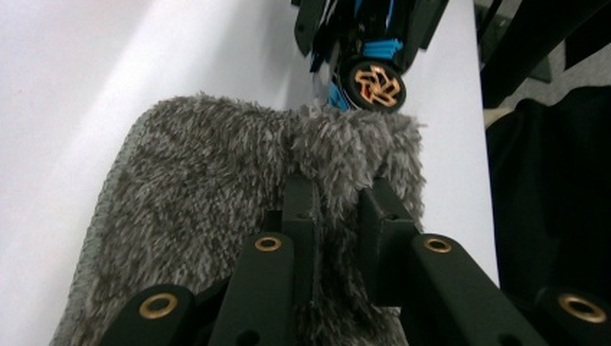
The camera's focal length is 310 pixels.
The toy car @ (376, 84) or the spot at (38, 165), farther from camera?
the spot at (38, 165)
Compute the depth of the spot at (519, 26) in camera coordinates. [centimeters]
38.5 cm
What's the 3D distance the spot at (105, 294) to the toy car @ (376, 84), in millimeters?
110 mm
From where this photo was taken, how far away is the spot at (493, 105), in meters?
0.501 m
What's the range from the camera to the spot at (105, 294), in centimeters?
8.9 cm
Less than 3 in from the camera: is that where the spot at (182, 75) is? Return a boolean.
false
